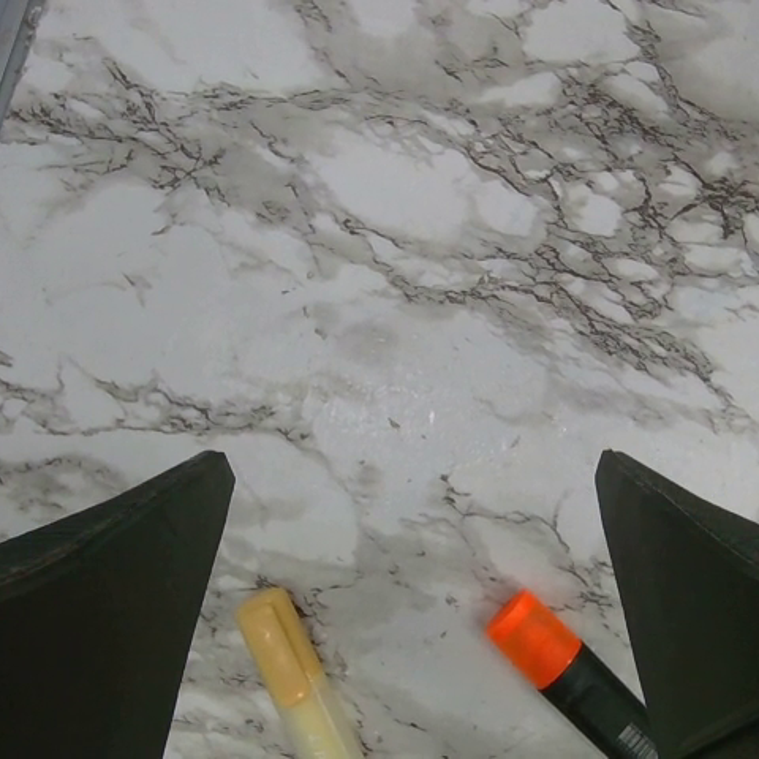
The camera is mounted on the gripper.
**Question:** In which horizontal direction in the image should the gripper be moved to increase its clearance from the yellowish marker located at (318, 728)?
(A) right
(B) left
**Answer:** A

**Question:** Looking at the image, is the orange-capped marker located at (525, 631) to the left or to the right of the gripper's fingertips?
(A) left
(B) right
**Answer:** B

